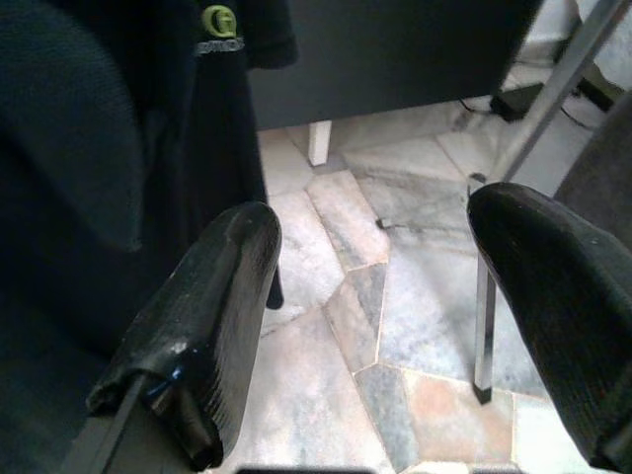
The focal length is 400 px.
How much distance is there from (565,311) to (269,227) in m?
0.060

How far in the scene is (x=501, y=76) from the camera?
88.8 centimetres

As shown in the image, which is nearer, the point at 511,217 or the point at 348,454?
the point at 511,217

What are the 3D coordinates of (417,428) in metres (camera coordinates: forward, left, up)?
(0.681, -0.172, -0.330)

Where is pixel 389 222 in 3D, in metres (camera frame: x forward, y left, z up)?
(0.950, -0.174, 0.027)

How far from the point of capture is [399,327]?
0.794 meters

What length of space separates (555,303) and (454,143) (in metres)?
1.162

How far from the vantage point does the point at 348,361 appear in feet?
2.440

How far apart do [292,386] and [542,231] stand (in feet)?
2.275

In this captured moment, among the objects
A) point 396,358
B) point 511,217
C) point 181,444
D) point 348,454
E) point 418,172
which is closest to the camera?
point 181,444

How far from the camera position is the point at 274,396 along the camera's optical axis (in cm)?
69.4

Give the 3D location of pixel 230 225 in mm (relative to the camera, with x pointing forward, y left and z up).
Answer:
(78, 17, 2)

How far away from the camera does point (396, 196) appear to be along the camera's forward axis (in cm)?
100.0

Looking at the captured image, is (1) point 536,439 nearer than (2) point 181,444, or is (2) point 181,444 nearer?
(2) point 181,444

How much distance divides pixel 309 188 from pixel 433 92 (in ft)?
1.164

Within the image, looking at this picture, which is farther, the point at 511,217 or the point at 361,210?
the point at 361,210

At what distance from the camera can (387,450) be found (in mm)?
656

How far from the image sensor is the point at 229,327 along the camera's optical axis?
6.3 centimetres

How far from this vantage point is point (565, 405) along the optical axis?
0.222 feet

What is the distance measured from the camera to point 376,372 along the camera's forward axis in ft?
2.410

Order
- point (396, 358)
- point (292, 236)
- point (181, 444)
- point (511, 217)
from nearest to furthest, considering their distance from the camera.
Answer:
point (181, 444) < point (511, 217) < point (396, 358) < point (292, 236)

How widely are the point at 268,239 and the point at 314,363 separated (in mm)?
688

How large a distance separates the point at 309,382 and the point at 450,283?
14.69 inches
